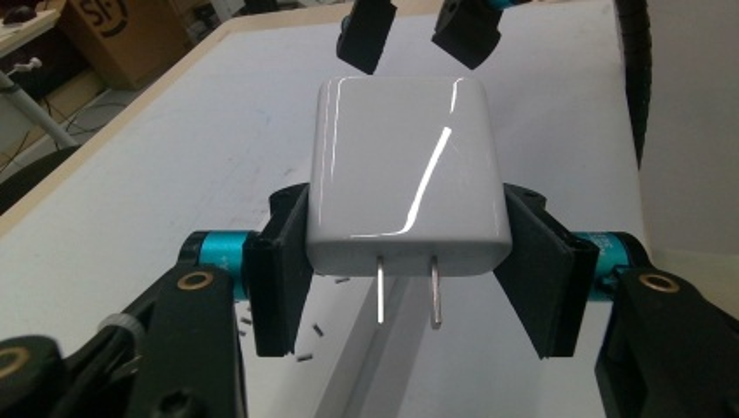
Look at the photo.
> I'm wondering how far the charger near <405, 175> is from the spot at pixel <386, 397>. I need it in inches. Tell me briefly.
About 5.2 inches.
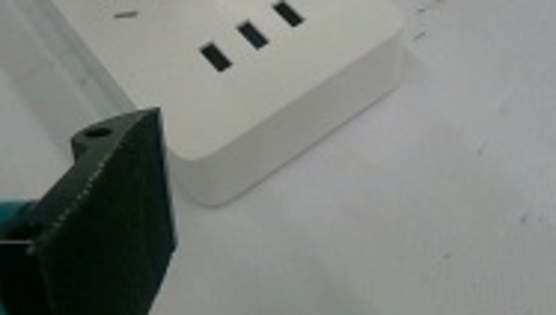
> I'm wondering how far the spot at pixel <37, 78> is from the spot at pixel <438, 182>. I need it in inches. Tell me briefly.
About 5.9 inches.
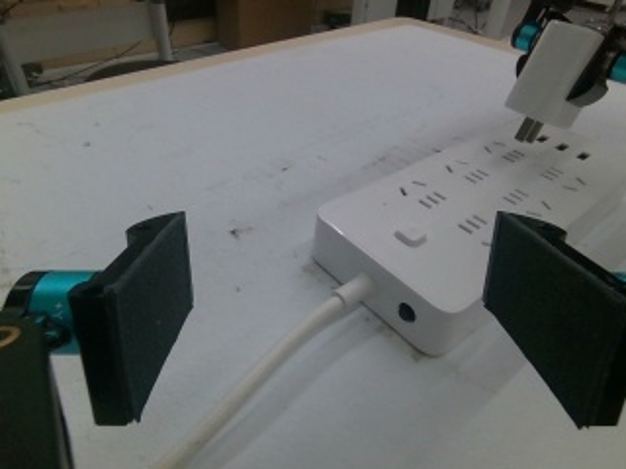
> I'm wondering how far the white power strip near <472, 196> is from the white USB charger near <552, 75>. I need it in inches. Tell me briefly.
About 3.1 inches.
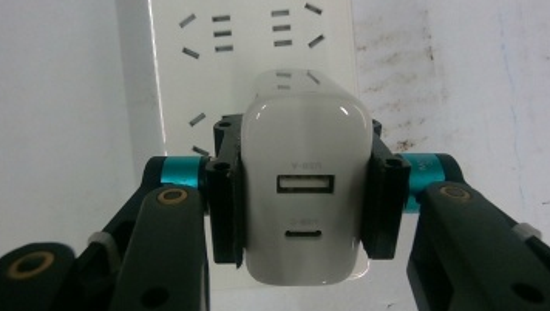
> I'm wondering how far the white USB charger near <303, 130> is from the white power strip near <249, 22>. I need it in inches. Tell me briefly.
About 3.1 inches.
